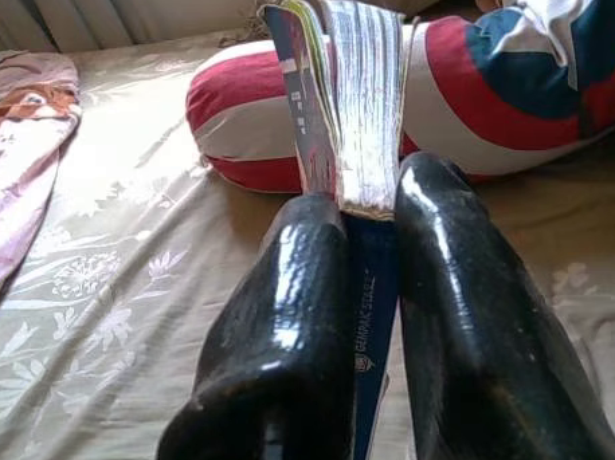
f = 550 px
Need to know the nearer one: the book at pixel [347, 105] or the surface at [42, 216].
The book at pixel [347, 105]

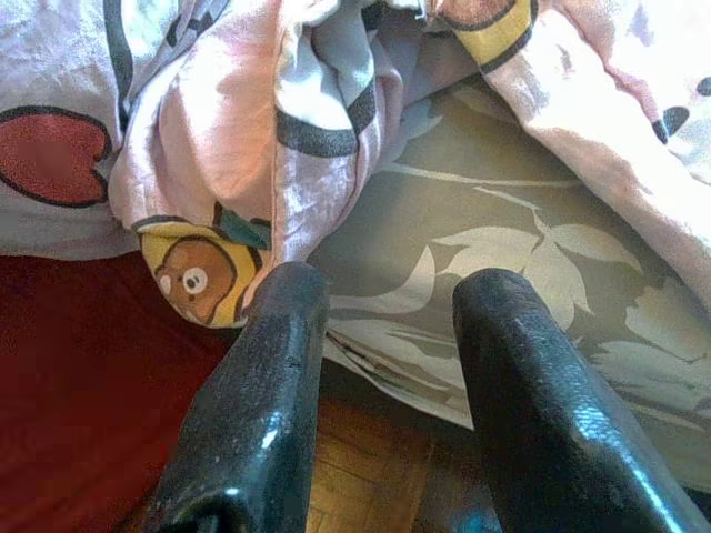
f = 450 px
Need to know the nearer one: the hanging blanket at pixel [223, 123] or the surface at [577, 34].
The surface at [577, 34]

